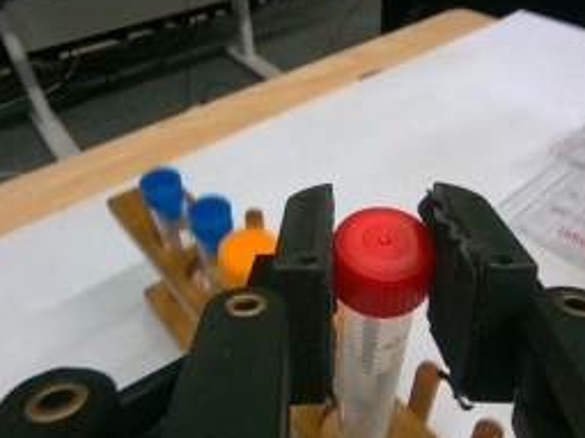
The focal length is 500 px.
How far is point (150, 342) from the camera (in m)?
0.286
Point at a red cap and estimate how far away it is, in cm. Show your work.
Location: (384, 244)
Opposite edges: (383, 209), (383, 317)
Apparent span = 317 − 209 = 108 px
Physical span ≈ 1.9 cm
Distance from the camera = focal length × physical span ÷ apparent span = 500 × 1.9 ÷ 108 = 8.8 cm
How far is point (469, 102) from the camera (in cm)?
48.6
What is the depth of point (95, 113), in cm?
166.2
